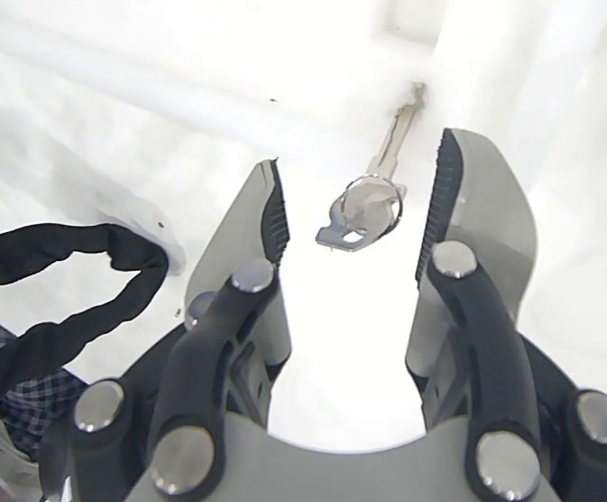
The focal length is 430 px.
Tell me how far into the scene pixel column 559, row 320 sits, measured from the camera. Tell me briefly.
205 millimeters or so.
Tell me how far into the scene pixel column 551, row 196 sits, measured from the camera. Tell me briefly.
172 millimeters or so.
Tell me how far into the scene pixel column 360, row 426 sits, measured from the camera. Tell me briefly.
336 millimeters or so.
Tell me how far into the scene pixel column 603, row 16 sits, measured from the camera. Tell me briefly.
98 millimeters or so.
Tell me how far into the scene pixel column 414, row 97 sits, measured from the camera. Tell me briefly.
144 millimeters or so.
